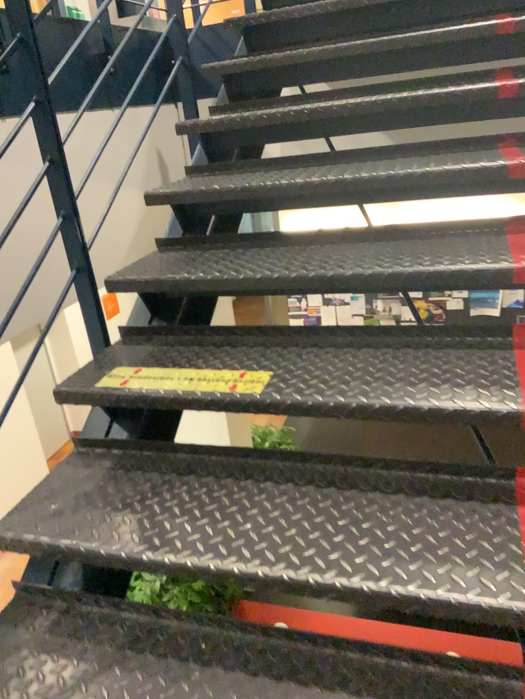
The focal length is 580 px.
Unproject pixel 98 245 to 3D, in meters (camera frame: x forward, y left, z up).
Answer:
(3.25, 0.90, 0.53)

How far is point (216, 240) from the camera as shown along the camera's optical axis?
1705mm

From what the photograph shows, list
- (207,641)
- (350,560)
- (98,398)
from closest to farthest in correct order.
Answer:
(350,560)
(207,641)
(98,398)

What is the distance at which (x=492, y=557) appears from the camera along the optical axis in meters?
0.94

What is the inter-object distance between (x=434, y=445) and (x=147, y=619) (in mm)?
647

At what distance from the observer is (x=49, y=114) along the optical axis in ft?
4.62

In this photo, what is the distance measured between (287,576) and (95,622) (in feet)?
1.41

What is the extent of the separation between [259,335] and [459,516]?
654 millimetres

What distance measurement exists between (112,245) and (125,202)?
0.28 m

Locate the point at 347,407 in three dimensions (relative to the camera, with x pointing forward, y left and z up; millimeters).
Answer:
(1134, -167, -126)

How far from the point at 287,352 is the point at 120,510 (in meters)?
0.51

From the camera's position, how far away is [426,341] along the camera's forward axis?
1322 millimetres

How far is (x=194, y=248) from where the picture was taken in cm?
165

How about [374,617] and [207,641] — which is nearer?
[374,617]

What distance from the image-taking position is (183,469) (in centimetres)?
129

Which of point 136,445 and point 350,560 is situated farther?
point 136,445

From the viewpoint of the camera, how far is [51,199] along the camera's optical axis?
146 cm

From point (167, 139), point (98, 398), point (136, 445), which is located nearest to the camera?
point (98, 398)

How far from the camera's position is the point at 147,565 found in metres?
1.07

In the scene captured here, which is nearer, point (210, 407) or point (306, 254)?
point (210, 407)

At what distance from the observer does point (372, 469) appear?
1179 millimetres

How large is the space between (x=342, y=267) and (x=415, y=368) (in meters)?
0.33

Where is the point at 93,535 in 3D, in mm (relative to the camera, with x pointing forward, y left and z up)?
(1114, 321, -369)
